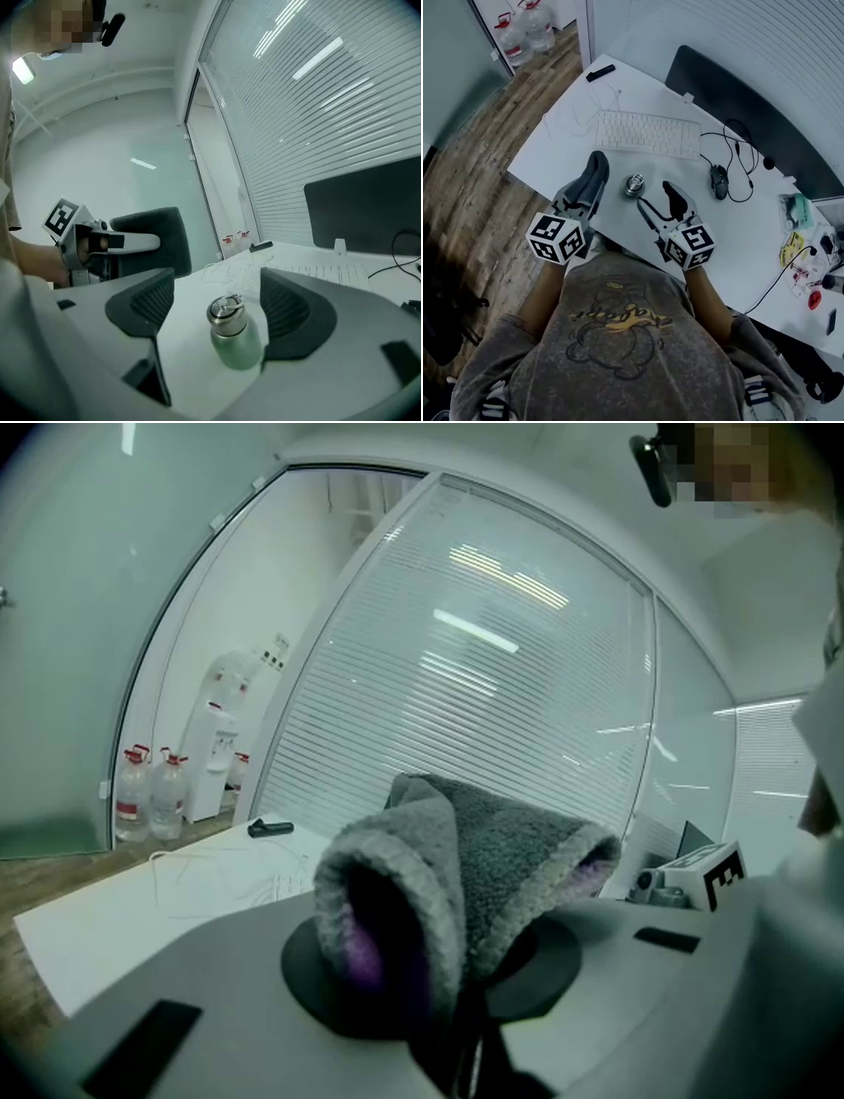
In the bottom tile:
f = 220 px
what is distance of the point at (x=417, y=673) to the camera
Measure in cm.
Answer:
62.9
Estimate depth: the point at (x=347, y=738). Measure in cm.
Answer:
61.4
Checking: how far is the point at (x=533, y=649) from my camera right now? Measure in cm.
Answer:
65.7
